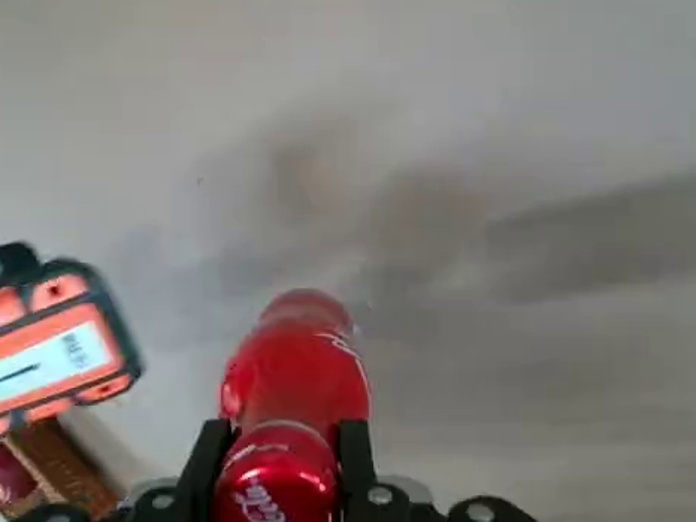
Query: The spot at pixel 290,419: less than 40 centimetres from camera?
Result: yep
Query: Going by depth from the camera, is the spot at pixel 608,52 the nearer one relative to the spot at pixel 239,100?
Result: yep
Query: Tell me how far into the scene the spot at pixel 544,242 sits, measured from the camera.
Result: I'd say 35.1 centimetres.
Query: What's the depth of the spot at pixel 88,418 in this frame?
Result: I'd estimate 72.6 centimetres.
